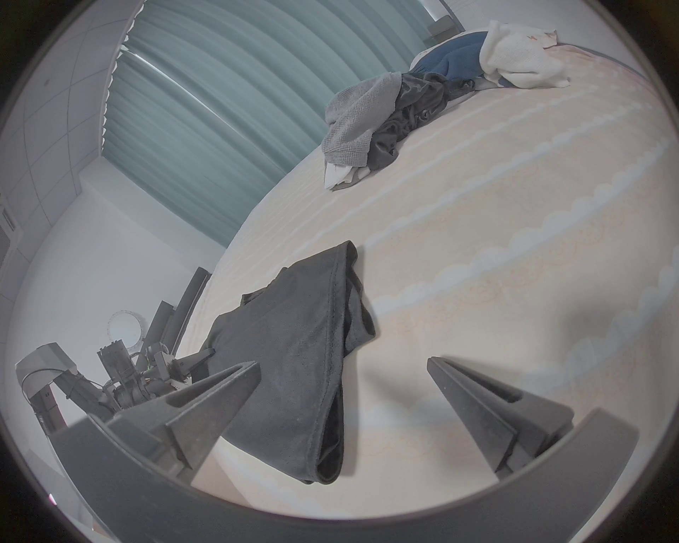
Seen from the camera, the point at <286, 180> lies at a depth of 104.2 cm.
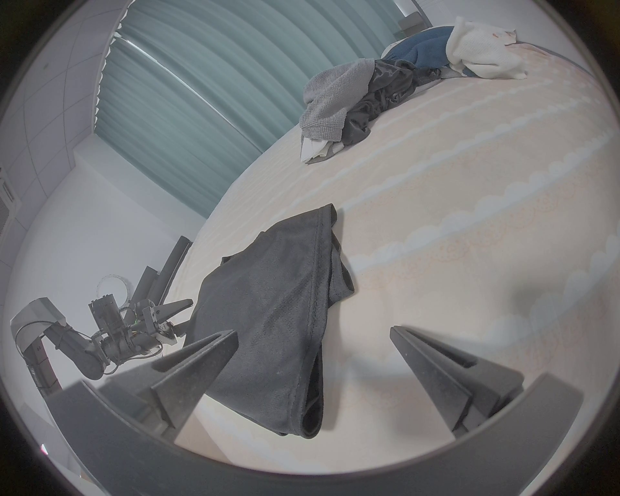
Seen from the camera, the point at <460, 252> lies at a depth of 8.4 cm.
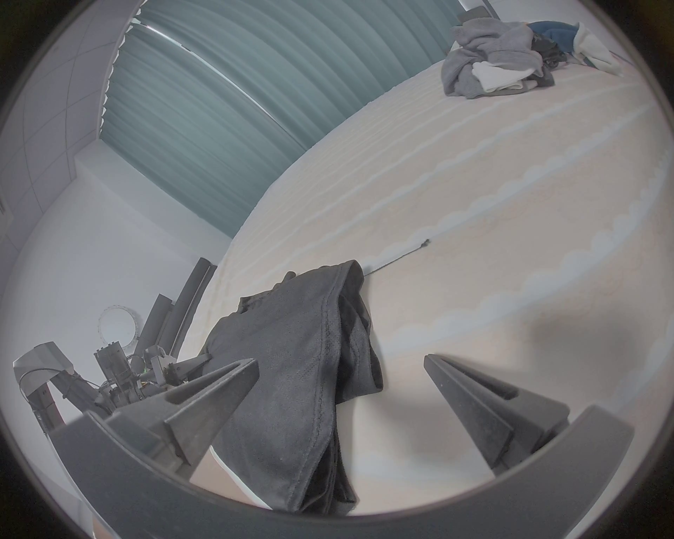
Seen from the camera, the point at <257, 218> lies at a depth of 75.6 cm.
